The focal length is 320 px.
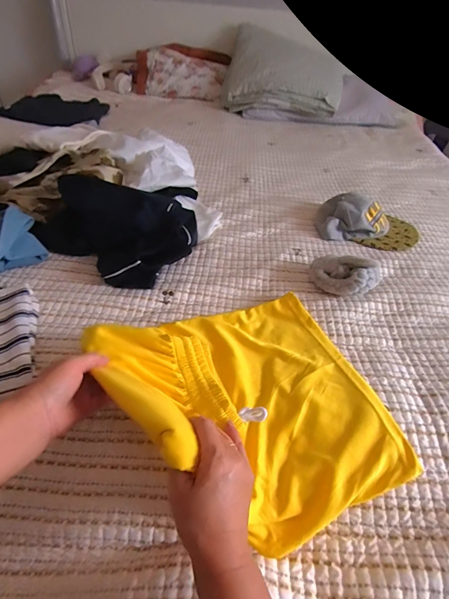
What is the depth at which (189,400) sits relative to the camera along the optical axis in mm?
414

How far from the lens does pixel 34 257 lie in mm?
653

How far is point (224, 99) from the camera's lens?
1.617 meters

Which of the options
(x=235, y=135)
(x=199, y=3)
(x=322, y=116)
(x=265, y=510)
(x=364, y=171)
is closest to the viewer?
(x=265, y=510)

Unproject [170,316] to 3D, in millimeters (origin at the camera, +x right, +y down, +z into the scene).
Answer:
(-96, 30, 576)

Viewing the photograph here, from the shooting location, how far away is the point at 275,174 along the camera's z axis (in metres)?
1.092

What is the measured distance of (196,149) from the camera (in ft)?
3.925

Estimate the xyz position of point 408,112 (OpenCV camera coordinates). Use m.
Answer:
(0.920, -0.937, 1.626)

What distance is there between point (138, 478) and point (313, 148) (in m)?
1.297

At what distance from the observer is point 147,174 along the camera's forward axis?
79.1cm

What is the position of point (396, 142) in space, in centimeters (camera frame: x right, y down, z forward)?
(74.3, -67.8, 140.5)

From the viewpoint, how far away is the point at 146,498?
386 millimetres

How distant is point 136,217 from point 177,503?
0.498m

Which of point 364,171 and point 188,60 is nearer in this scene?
point 364,171

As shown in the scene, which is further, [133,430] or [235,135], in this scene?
[235,135]

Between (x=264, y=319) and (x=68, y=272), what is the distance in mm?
397

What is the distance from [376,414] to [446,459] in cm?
10.0

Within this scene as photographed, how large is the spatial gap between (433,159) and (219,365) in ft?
4.232

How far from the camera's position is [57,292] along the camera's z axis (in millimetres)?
597

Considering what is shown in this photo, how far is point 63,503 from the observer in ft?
1.244

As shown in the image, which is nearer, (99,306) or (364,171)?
(99,306)

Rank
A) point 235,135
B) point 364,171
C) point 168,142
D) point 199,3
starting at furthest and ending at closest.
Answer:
point 199,3, point 235,135, point 364,171, point 168,142

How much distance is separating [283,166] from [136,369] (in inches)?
38.48
